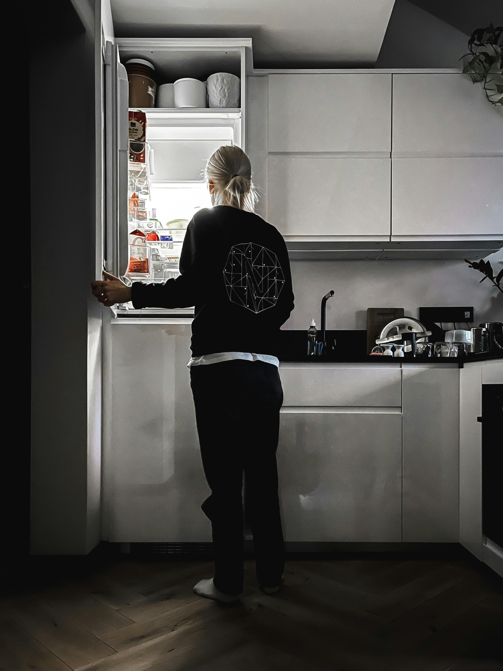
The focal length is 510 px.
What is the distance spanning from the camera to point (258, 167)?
8.26 ft

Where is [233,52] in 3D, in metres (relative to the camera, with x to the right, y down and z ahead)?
(-0.08, -1.32, 2.38)

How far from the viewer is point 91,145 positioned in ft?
6.27

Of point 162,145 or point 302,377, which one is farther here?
point 162,145

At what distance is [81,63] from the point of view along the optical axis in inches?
75.2

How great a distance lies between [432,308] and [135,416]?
66.4 inches

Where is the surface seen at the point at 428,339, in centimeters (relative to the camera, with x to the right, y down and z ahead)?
(94, 2, 272)

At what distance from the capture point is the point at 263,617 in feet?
4.82

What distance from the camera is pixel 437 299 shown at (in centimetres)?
280

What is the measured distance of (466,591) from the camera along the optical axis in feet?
5.46

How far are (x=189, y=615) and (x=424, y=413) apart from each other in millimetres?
1125

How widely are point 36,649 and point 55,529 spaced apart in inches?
22.9

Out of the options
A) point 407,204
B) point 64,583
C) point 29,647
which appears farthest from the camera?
point 407,204

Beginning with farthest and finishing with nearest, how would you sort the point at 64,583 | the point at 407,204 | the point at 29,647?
the point at 407,204
the point at 64,583
the point at 29,647

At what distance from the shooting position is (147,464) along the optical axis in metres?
2.00

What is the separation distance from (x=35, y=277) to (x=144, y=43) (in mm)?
1248

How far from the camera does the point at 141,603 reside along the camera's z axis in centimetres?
159

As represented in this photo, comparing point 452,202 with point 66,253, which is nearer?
point 66,253

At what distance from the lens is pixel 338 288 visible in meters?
2.79

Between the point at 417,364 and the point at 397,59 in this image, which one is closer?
the point at 417,364

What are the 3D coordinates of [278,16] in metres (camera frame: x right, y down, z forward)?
(0.12, -1.41, 2.27)

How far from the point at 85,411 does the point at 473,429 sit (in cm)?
143

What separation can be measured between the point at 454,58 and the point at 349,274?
1.39m
